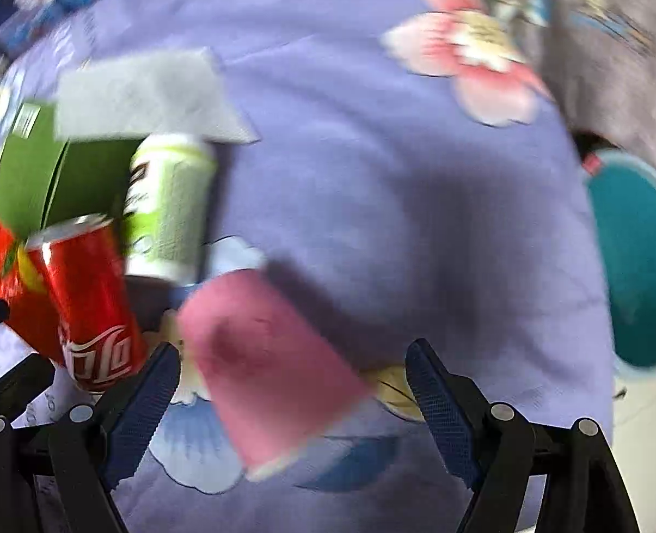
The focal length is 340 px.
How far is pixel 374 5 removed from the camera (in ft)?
0.724

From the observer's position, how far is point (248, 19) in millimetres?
248

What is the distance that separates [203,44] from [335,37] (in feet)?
0.418

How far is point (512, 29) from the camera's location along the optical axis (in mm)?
352

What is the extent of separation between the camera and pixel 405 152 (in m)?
0.199

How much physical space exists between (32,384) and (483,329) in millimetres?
228

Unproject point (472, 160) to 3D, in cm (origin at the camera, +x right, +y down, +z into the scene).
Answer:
(9.2, -6.5, 19.1)

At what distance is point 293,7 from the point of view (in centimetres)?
24.1

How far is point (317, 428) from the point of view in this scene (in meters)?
0.117

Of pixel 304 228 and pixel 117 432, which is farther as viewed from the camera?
pixel 304 228

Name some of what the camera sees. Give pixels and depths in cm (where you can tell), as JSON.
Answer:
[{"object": "teal bin", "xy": [641, 271]}, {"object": "pink paper cup", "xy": [266, 365], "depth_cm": 13.1}]

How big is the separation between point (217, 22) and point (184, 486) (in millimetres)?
398

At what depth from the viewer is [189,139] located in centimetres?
18.2

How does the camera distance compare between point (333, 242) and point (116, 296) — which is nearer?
point (116, 296)

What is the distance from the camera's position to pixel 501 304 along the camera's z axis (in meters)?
0.170

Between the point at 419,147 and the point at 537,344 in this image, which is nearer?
the point at 537,344

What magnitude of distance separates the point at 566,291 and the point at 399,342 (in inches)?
4.30

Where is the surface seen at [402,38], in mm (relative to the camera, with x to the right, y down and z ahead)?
(63, -178, 215)
